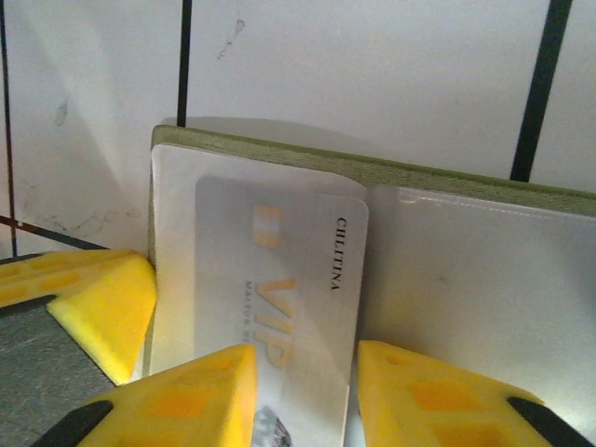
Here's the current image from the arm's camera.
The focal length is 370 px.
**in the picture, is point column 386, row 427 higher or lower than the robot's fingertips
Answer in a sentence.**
In the picture, point column 386, row 427 appears lower than the robot's fingertips.

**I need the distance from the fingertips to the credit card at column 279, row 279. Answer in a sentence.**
Measured at the fingertips, my distance to the credit card at column 279, row 279 is 2.3 centimetres.

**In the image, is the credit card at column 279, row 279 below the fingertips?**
No.

